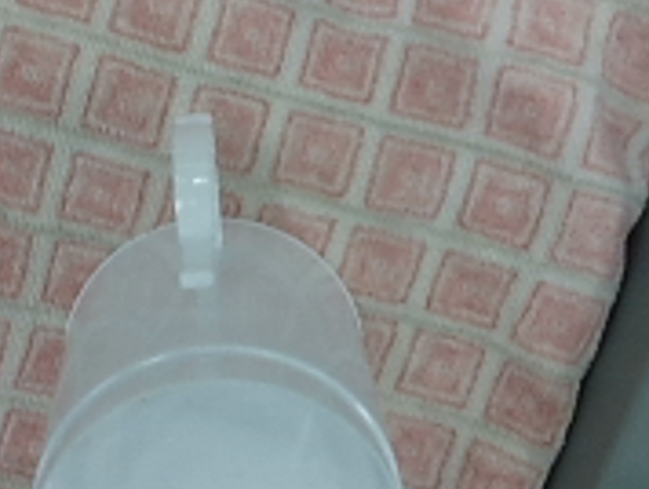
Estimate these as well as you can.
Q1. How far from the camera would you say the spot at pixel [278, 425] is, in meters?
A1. roughly 0.190 meters

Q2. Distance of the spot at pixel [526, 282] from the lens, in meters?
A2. roughly 0.260 meters

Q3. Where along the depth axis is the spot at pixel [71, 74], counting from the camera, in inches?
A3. roughly 9.6 inches

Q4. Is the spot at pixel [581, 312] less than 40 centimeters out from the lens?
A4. yes

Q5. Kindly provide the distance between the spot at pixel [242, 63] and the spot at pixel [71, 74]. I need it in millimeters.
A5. roughly 38 millimeters

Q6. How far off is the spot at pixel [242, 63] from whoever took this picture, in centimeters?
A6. roughly 24.9 centimeters

